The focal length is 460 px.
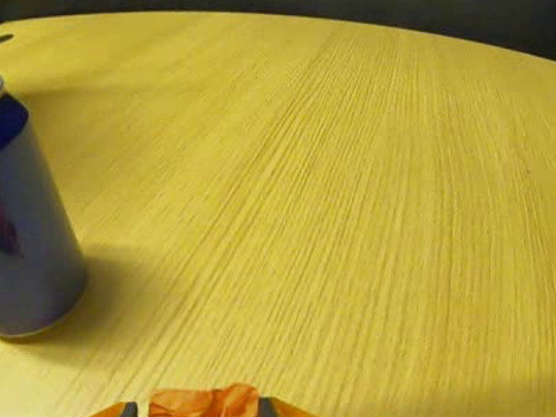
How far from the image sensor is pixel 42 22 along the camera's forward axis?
685mm

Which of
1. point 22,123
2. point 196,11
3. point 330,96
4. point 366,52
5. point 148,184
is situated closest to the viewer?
point 22,123

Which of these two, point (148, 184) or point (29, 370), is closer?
point (29, 370)

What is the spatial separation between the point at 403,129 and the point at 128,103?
212mm

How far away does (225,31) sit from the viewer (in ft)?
1.703

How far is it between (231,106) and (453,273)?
0.216 m

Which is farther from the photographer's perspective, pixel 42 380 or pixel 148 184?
pixel 148 184

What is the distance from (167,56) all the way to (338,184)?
0.964 feet

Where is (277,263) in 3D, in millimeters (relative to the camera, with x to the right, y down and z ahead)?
(0, 27, 202)

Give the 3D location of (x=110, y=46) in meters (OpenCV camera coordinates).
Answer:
(-0.189, -0.227, 0.497)

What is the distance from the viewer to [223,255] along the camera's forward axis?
20.6 cm

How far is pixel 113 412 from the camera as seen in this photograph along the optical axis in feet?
0.393

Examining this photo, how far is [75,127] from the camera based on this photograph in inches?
12.58

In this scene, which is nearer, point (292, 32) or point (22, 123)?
point (22, 123)

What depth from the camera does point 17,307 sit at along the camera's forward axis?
0.149 meters

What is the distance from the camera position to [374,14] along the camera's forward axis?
61.6cm

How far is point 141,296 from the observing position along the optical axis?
0.184 m

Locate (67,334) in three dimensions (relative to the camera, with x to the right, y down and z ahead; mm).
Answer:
(-84, 57, 166)

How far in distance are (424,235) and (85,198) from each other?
18.3cm

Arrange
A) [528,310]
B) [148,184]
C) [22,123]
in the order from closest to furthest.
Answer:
1. [22,123]
2. [528,310]
3. [148,184]

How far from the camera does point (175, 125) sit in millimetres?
312

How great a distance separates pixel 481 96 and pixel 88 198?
33.0cm
